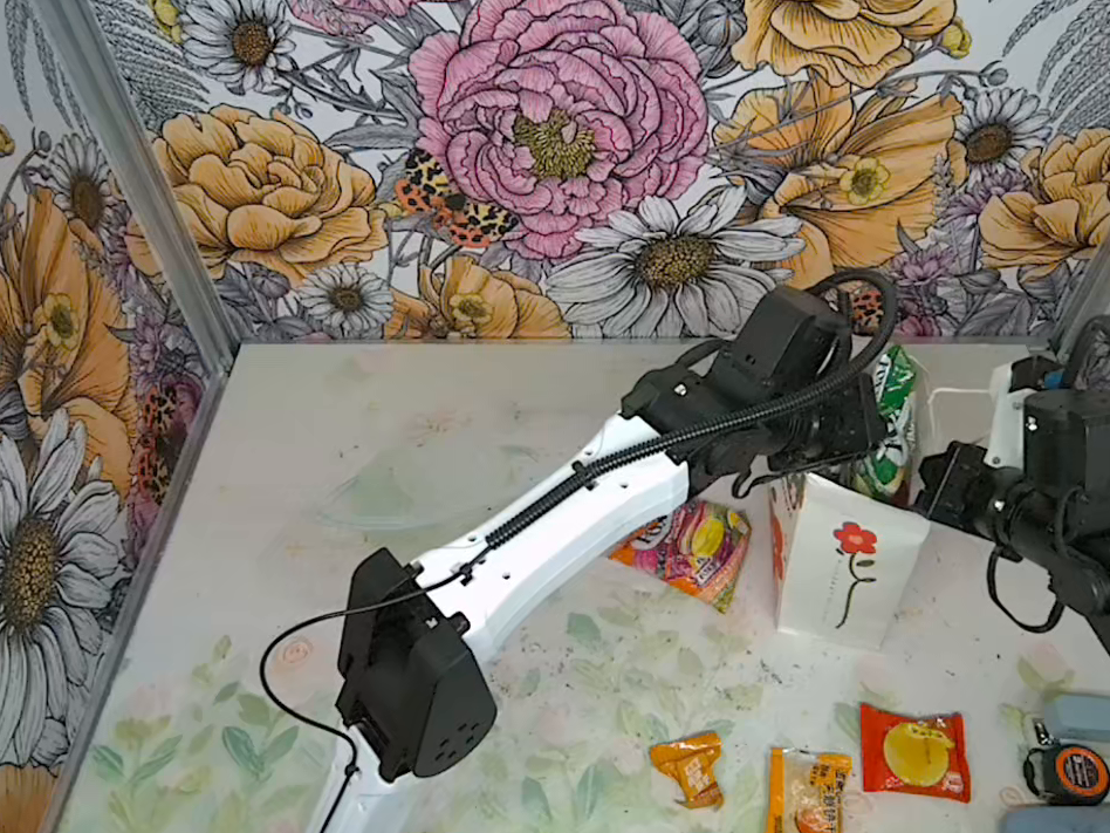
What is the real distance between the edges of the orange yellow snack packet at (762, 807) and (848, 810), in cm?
7.9
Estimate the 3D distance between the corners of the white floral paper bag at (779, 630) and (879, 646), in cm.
10.4
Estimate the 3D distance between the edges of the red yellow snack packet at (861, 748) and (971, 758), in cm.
10.5
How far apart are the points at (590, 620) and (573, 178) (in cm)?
51.8
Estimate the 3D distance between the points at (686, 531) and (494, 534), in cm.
48.1
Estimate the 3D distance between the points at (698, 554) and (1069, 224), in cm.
65.3
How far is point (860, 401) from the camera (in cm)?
69.1
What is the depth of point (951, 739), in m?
0.875
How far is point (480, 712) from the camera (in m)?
0.544
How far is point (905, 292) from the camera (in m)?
1.218
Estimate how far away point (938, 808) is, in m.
0.850
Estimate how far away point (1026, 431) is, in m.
0.606
